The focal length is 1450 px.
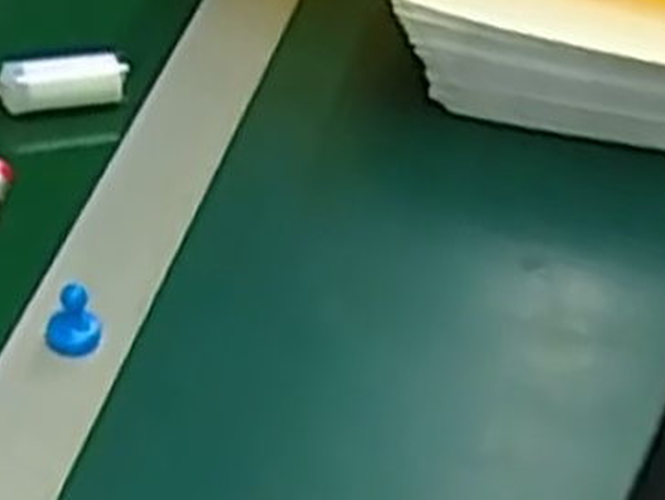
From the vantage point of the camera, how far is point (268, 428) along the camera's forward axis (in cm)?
50.1

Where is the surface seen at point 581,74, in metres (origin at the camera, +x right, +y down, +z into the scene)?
(0.101, -0.071, 0.599)

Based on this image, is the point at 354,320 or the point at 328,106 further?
the point at 328,106

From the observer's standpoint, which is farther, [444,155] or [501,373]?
[444,155]

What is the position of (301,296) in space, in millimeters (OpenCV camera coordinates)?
(-11, 17, 529)

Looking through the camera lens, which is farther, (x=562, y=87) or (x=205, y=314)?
(x=562, y=87)

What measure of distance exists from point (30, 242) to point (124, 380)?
0.495 ft

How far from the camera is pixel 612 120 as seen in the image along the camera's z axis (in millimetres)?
622

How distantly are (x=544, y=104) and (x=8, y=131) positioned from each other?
227mm

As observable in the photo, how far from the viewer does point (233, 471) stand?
495 millimetres

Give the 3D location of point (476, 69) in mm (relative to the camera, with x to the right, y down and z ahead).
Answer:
(59, -74, 609)

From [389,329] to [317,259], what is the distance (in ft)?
0.131

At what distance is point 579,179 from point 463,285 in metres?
0.103

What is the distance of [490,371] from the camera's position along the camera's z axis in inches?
20.35

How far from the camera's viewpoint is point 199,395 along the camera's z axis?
1.654 ft

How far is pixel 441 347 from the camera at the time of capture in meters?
0.522

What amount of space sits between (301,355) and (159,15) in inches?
20.67

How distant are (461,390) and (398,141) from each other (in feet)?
0.497

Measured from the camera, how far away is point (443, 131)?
0.637 meters

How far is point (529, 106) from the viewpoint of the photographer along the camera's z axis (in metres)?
0.623

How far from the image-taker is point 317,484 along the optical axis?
1.630ft
